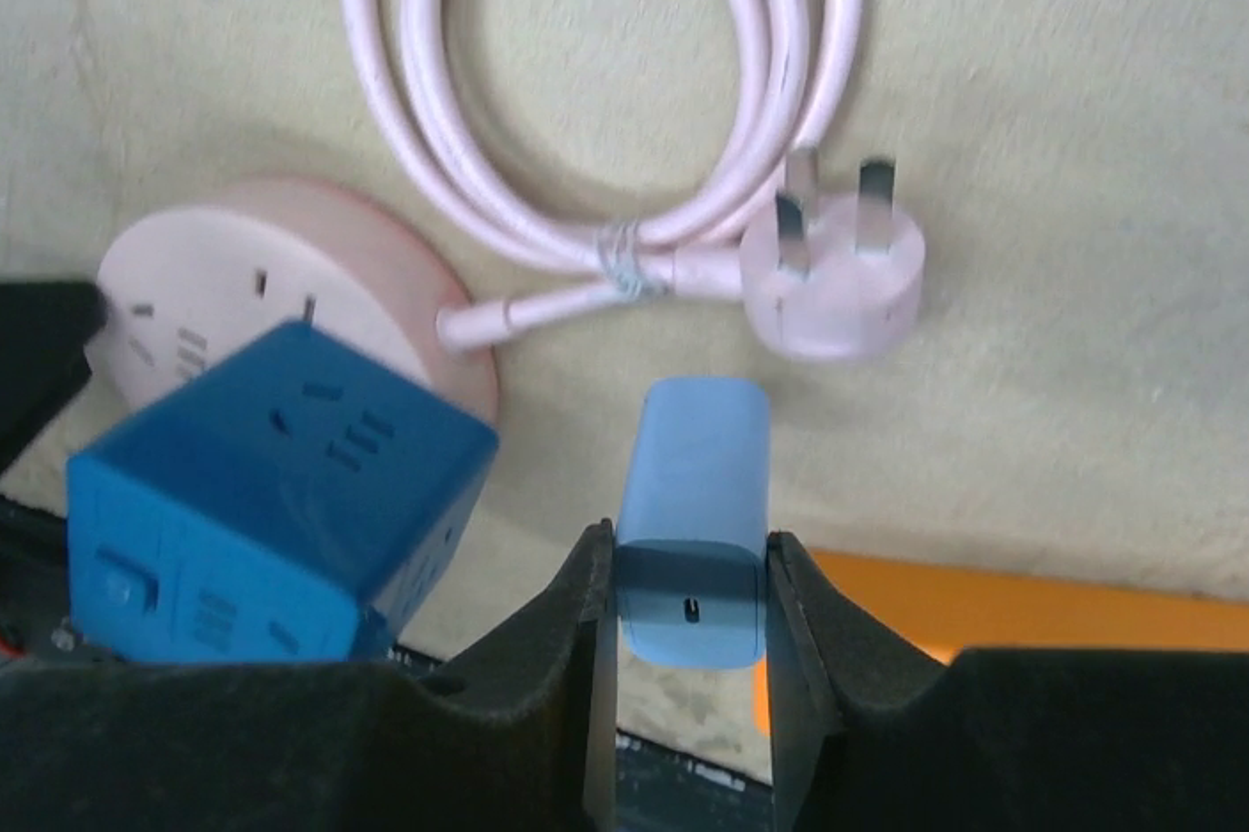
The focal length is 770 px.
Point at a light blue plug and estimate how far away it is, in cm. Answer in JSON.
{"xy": [701, 478], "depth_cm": 14.2}
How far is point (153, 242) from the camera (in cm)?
18.0
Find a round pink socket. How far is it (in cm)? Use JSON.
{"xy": [208, 282], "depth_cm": 18.3}
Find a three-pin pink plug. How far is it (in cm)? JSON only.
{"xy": [832, 274], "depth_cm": 15.0}
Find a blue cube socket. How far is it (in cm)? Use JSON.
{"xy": [279, 486], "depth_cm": 14.7}
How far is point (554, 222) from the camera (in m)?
0.175
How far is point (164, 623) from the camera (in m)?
0.155
